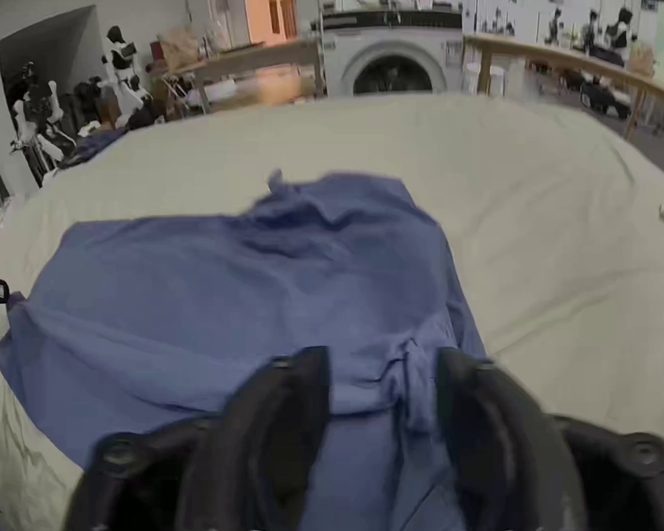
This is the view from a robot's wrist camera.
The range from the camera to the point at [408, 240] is 23 centimetres.
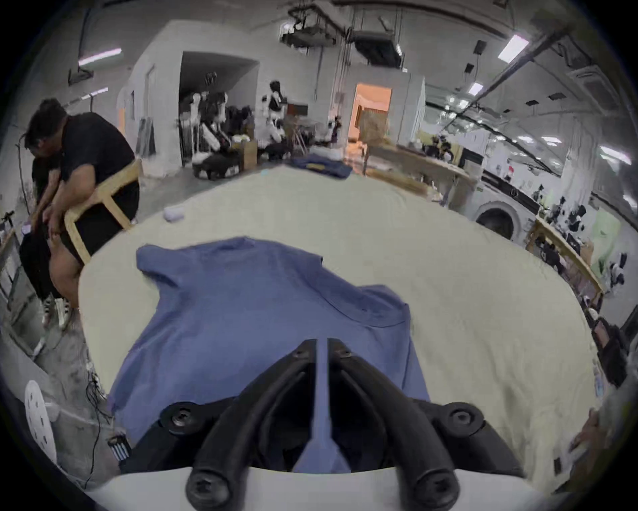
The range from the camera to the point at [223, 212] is 42 centimetres.
